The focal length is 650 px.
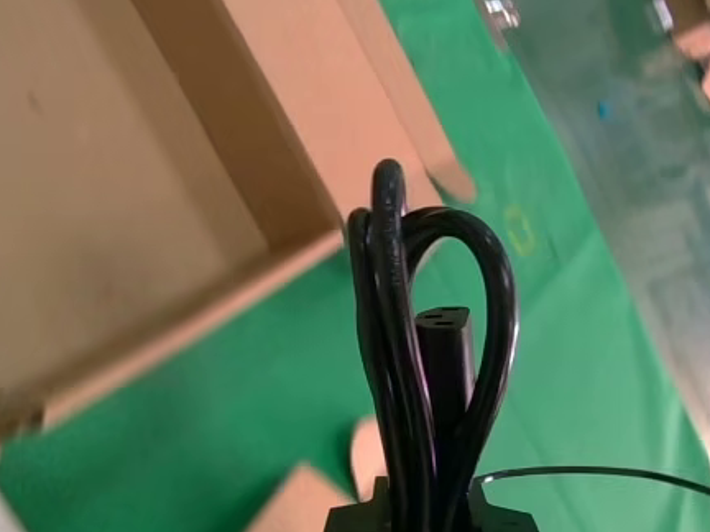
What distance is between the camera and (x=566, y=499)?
19.51 inches

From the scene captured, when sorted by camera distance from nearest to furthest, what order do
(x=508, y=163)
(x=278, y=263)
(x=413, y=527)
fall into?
(x=413, y=527) → (x=278, y=263) → (x=508, y=163)

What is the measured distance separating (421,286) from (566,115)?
7.537 ft

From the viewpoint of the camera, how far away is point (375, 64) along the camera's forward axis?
48.5cm

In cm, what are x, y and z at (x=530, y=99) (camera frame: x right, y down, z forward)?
(18.0, -17.1, 65.0)

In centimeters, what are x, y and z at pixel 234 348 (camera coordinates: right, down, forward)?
(-6.1, 4.2, 33.4)

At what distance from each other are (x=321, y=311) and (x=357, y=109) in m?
0.142

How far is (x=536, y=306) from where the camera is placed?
546mm

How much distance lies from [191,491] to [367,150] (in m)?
0.227

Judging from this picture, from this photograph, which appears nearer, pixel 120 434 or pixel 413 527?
pixel 413 527

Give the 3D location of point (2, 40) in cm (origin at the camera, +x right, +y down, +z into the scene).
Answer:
(-15.9, -10.2, 29.8)

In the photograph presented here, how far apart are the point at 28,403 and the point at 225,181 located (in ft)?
0.502

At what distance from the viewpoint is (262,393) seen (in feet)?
1.109

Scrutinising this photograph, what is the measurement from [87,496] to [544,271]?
1.395 ft

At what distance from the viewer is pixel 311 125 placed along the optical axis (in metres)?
0.360

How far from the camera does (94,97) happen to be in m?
0.320

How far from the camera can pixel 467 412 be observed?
0.437ft

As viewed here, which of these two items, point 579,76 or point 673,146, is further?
point 673,146

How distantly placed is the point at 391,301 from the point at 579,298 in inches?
20.51

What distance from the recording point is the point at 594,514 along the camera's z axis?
51.6 cm

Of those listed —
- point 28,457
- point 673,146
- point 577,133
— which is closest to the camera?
point 28,457

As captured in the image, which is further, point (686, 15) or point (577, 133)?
point (686, 15)

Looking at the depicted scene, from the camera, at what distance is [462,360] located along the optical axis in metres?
0.136
